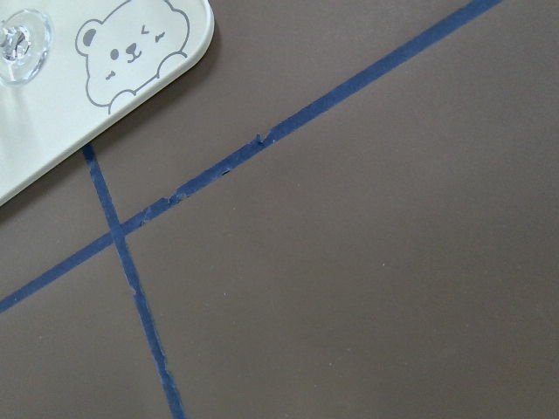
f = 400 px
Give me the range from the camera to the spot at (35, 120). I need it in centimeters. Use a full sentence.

Seen from the camera, the spot at (35, 120) lies at a depth of 34.6 centimeters.

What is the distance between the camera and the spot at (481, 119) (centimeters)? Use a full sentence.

The estimated depth of the spot at (481, 119) from the camera is 22.4 centimeters.

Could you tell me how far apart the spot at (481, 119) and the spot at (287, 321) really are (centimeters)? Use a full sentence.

As the crow flies, the spot at (481, 119) to the spot at (287, 321) is 16.2 centimeters.

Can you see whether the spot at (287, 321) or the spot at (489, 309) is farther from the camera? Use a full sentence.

Between the spot at (287, 321) and the spot at (489, 309), the more distant from the lens is the spot at (287, 321).

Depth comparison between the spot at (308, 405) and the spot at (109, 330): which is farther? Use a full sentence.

Between the spot at (308, 405) and the spot at (109, 330), the more distant from the lens is the spot at (109, 330).

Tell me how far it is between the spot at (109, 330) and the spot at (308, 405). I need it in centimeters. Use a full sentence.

Between the spot at (109, 330) and the spot at (308, 405), the distance is 15.4 centimeters.

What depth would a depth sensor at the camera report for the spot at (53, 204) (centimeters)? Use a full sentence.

Relative to the camera, the spot at (53, 204) sits at a depth of 32.9 centimeters.

